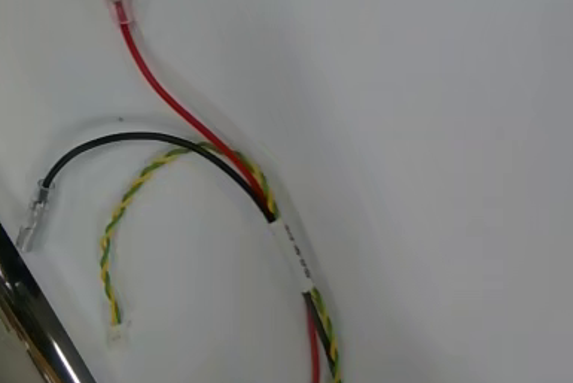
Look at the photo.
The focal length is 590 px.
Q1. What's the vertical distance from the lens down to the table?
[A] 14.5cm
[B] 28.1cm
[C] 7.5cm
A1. [A]

